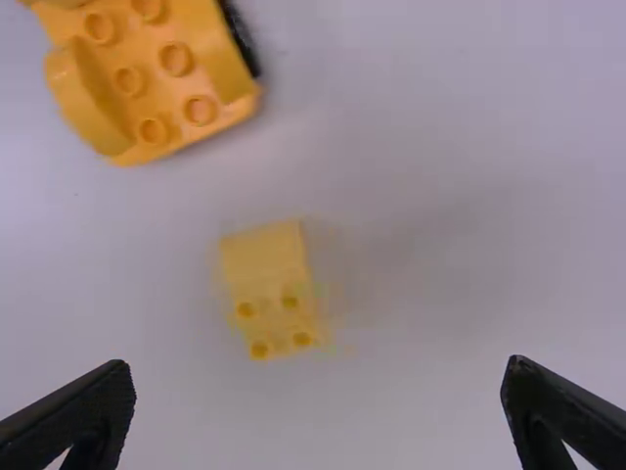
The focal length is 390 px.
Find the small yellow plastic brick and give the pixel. (266, 288)
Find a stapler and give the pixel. Not in the image
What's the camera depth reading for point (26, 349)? 170 millimetres
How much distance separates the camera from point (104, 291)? 161 millimetres
